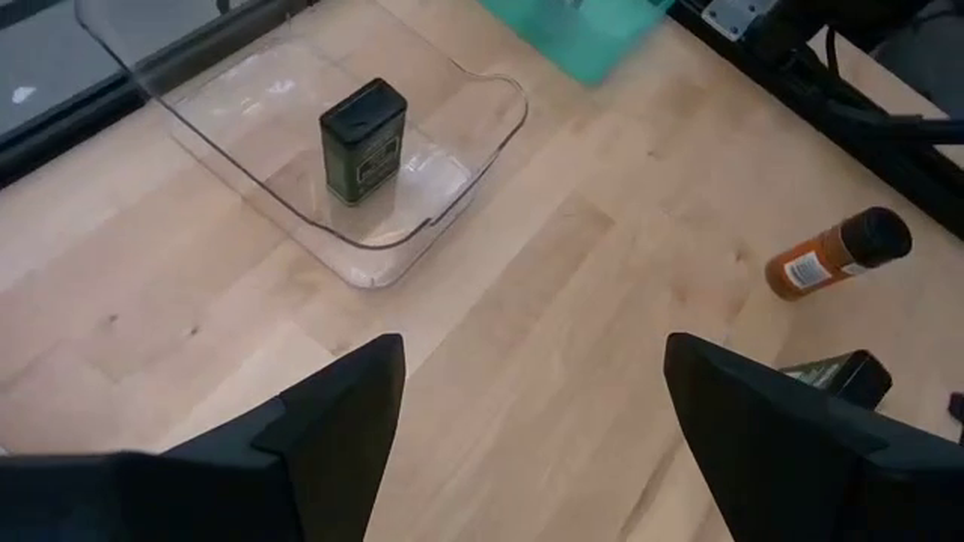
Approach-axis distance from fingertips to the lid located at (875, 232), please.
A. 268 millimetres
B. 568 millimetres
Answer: A. 268 millimetres
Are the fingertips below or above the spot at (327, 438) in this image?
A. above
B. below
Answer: A. above
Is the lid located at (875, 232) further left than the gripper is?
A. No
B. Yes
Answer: A. No
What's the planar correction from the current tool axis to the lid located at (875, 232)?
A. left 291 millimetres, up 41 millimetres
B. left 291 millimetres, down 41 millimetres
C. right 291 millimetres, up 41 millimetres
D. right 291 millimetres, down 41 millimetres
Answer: D. right 291 millimetres, down 41 millimetres
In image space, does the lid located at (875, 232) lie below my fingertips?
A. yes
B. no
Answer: B. no
